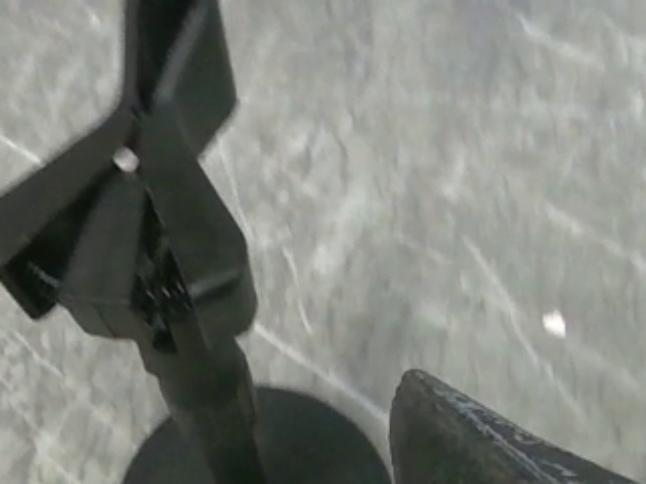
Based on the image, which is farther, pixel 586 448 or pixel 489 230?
pixel 489 230

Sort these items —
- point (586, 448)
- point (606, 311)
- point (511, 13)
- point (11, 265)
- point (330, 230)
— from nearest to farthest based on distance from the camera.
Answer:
point (11, 265) < point (586, 448) < point (606, 311) < point (330, 230) < point (511, 13)

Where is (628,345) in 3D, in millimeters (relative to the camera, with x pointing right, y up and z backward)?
(122, -43, -379)

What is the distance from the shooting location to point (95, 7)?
51.3cm

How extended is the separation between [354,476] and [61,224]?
0.699ft

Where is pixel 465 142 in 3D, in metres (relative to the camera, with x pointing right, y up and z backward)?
(0.066, 0.048, -0.442)

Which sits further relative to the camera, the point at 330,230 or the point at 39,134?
the point at 39,134

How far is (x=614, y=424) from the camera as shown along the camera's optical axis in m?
0.36

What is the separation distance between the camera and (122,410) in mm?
369

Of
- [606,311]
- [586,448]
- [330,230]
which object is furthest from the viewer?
[330,230]

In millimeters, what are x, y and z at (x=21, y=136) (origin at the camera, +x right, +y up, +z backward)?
(-165, 58, -461)

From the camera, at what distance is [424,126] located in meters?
0.45

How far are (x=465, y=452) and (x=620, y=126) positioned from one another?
35.7 centimetres

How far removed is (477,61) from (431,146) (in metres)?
0.06

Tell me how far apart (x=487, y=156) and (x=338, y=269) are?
9.3 cm

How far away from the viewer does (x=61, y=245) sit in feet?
0.52

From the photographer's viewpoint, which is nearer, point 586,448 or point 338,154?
point 586,448

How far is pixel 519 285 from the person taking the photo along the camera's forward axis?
396mm

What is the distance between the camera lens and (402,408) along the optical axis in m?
0.15

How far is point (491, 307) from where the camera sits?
0.39m

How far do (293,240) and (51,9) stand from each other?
0.754ft

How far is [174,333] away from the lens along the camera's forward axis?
0.17 m

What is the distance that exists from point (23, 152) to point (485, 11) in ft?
0.85
